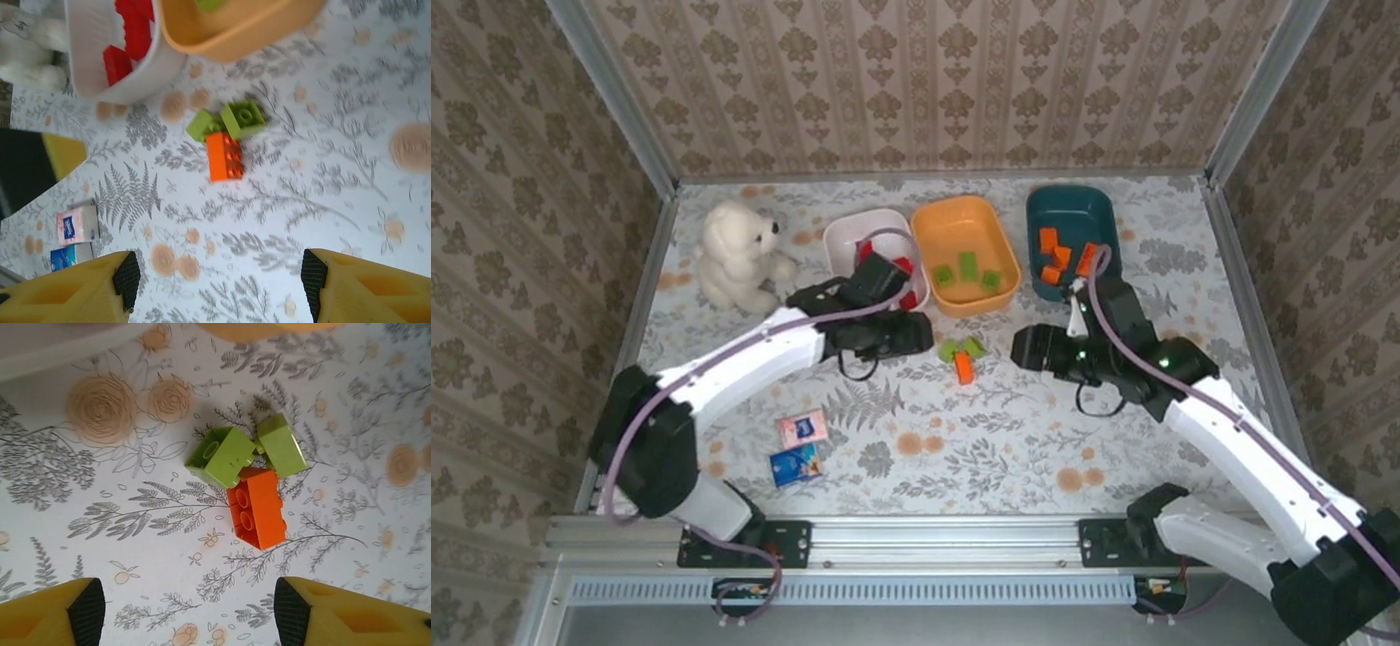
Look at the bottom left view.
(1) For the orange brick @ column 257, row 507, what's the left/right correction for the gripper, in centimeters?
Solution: Something like 4.3 centimeters to the right.
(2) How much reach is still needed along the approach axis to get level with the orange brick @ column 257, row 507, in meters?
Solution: Still 0.090 meters.
